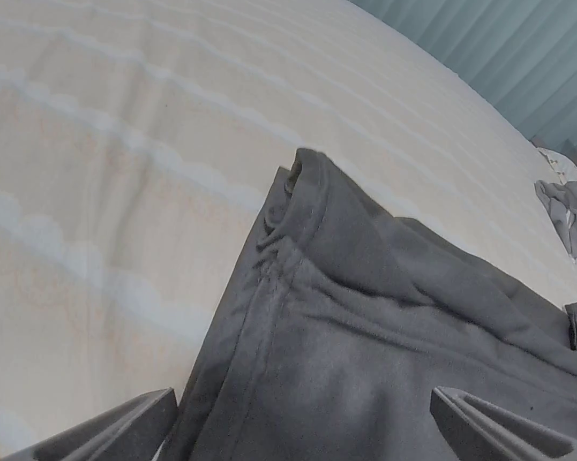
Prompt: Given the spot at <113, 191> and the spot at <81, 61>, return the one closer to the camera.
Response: The spot at <113, 191>.

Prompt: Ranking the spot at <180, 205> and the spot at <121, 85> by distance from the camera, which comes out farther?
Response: The spot at <121, 85>.

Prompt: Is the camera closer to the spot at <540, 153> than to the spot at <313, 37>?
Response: No.

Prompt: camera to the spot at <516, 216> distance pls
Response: Approx. 34.7 cm.

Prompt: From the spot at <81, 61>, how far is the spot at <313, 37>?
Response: Approx. 33.3 cm.

